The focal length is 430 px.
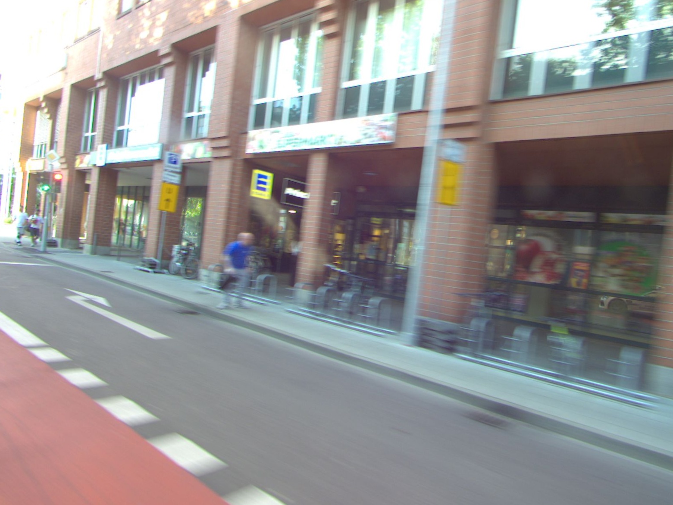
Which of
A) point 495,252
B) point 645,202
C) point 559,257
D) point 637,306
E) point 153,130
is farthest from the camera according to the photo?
point 153,130

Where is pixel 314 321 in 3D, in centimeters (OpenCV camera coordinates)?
(-44, 138, 880)

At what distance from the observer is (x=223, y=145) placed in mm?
12558

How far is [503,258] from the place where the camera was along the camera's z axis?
14.0 meters

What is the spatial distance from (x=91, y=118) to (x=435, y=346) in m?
20.9

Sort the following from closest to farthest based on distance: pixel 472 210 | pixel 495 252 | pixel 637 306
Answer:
pixel 472 210 < pixel 637 306 < pixel 495 252

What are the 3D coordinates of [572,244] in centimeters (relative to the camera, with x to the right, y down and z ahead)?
(722, -24, 1258)

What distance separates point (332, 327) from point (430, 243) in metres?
2.47

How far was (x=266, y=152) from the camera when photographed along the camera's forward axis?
11.7m

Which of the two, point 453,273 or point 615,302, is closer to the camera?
point 453,273

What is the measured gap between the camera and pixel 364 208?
47.2 feet

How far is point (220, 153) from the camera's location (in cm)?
1280

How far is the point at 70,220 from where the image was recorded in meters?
21.5

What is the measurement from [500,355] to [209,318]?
5.60m

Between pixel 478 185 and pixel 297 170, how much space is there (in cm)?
682

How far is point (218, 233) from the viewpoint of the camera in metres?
12.7

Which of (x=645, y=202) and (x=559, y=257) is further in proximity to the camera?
(x=559, y=257)

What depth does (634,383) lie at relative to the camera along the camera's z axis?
5576 mm

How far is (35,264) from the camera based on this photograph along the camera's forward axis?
14.4 m

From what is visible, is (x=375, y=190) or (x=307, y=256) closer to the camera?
(x=307, y=256)

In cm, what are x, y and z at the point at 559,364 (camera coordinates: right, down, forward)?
(332, 160, 607)

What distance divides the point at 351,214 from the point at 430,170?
9747 mm

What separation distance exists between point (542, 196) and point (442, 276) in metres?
4.75
